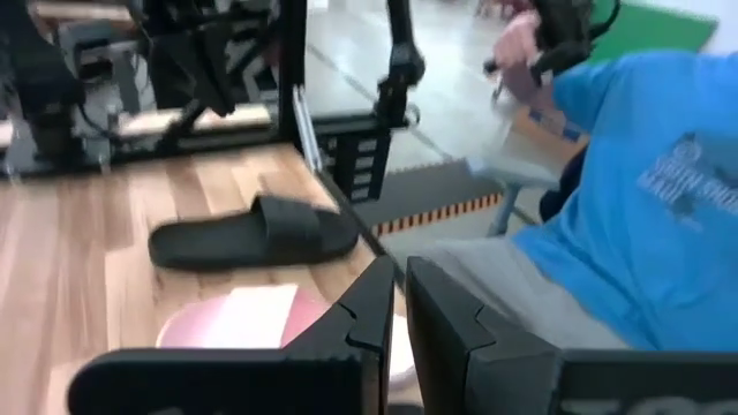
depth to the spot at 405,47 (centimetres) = 73.6
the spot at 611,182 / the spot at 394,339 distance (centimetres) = 48.4
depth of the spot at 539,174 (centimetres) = 80.0
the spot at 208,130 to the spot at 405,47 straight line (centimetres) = 41.1
